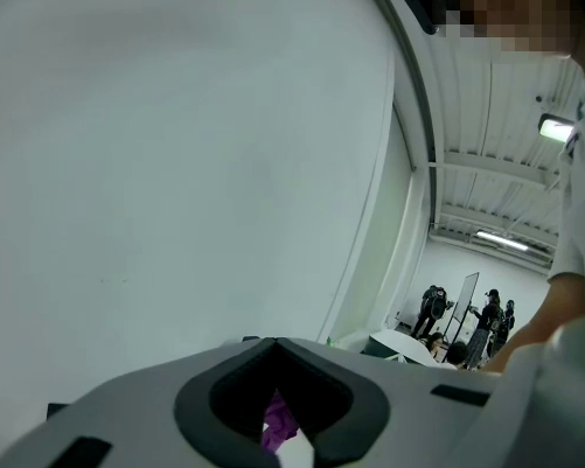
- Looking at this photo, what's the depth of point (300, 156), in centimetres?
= 38.4
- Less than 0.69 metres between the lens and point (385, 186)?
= no
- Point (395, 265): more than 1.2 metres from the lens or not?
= yes
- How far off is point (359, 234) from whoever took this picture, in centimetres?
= 64.4
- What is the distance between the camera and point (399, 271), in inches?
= 77.9
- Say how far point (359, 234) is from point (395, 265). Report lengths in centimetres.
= 174.2
